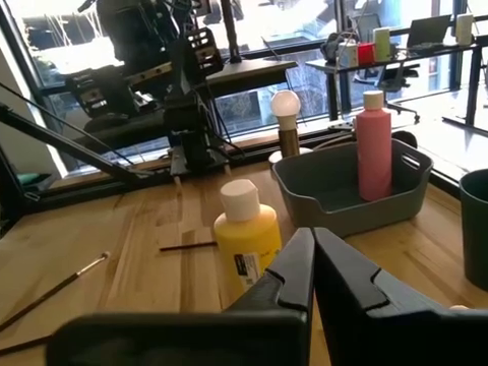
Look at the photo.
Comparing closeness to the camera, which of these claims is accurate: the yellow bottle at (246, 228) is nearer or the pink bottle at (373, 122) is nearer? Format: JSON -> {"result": "the yellow bottle is nearer"}
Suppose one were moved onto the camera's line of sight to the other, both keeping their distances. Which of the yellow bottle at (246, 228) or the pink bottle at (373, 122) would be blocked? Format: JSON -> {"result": "the pink bottle"}
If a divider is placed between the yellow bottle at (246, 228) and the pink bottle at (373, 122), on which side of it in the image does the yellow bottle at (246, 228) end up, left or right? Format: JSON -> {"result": "left"}
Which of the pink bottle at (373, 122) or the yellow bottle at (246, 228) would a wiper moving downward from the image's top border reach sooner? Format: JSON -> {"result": "the pink bottle"}
